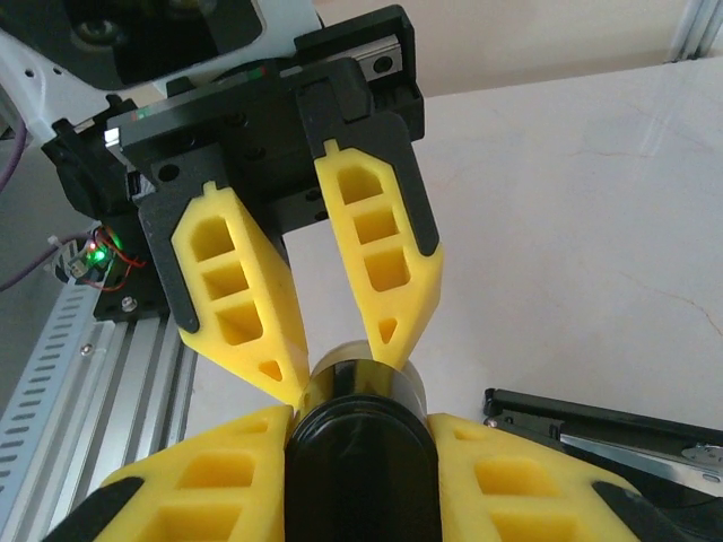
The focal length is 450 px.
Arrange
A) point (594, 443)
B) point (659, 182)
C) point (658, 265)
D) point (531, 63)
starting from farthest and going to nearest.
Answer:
point (531, 63) → point (659, 182) → point (658, 265) → point (594, 443)

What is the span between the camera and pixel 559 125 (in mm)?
553

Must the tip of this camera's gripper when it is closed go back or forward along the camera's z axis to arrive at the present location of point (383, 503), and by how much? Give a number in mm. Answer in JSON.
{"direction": "back", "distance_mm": 23}

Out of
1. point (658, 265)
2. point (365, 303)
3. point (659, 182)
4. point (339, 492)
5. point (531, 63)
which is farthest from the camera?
point (531, 63)

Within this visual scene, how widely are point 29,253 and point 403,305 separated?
52.8 cm

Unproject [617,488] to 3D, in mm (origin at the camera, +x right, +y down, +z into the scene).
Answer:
(36, 30, 61)

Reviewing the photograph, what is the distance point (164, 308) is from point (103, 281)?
8.4cm

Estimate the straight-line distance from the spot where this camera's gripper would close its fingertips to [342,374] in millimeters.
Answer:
16

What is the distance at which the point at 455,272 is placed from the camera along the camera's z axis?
0.404 metres

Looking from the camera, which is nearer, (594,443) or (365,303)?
(365,303)

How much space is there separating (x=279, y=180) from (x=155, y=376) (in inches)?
10.89

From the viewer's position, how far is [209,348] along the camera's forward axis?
11.6 centimetres

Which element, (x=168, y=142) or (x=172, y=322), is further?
(x=172, y=322)

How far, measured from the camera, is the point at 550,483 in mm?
70

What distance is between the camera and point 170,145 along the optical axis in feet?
0.412

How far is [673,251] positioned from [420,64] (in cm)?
45.1

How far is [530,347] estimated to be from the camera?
0.344 metres

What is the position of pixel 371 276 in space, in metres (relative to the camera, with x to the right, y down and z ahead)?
(0.003, 0.001, 0.119)

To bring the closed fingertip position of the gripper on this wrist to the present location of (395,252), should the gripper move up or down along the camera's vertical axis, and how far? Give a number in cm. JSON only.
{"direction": "up", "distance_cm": 3.8}

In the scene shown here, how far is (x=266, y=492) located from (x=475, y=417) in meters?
0.274

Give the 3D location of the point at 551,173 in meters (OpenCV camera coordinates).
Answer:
(0.213, -0.108, 0.489)

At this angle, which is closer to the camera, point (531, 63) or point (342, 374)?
point (342, 374)

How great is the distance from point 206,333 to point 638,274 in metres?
0.388

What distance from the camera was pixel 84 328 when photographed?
40.4 centimetres

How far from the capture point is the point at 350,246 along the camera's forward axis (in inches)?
4.51

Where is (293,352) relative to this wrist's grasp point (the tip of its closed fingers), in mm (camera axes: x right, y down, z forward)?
(-19, -11, 26)

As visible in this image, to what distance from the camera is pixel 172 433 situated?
1.076 feet
